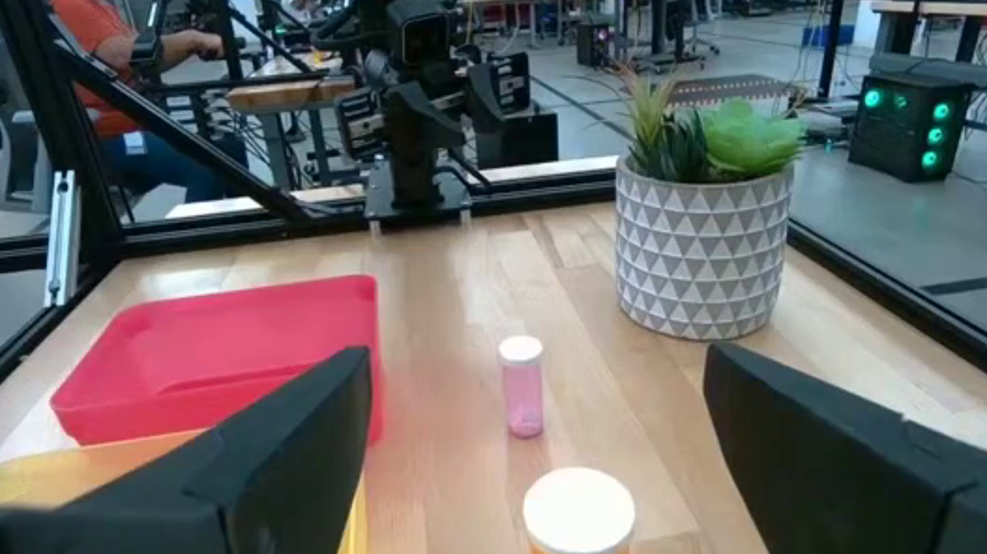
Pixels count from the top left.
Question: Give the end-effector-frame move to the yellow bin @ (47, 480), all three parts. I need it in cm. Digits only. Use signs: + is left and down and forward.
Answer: (+23.2, +14.9, +14.4)

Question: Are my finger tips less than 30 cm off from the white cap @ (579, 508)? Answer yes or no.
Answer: yes

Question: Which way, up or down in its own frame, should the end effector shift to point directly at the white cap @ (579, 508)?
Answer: down

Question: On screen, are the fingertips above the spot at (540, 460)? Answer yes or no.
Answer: yes

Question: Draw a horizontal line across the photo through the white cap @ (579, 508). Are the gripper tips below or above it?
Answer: above

